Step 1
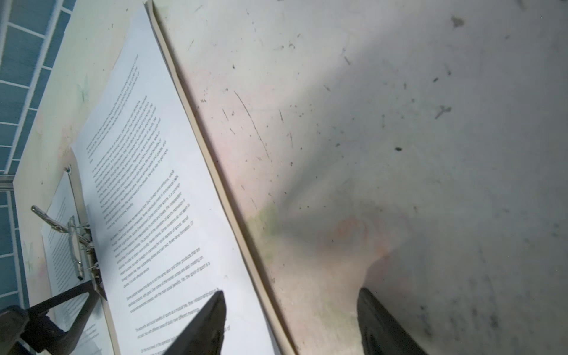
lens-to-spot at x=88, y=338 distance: 27.8 cm
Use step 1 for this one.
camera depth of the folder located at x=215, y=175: 14.4 cm
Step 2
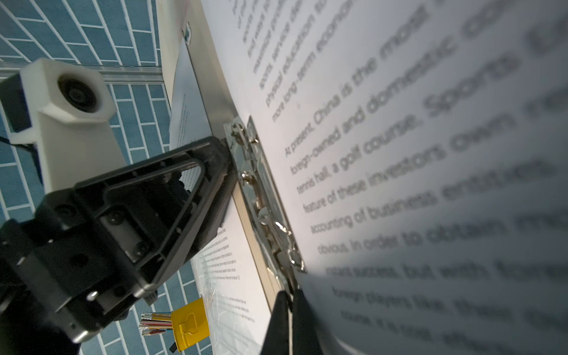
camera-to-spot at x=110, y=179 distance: 10.5 cm
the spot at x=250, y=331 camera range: 15.9 cm
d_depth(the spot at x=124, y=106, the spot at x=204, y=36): 44.9 cm
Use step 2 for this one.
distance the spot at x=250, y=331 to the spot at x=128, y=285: 9.5 cm
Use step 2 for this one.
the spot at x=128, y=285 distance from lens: 11.0 cm
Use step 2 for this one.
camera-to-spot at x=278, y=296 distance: 8.8 cm
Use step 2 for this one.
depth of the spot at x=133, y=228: 11.0 cm
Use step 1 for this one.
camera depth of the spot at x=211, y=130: 14.5 cm
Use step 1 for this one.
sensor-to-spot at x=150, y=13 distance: 18.0 cm
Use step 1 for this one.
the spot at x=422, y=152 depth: 8.4 cm
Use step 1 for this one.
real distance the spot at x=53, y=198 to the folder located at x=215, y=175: 40.4 cm
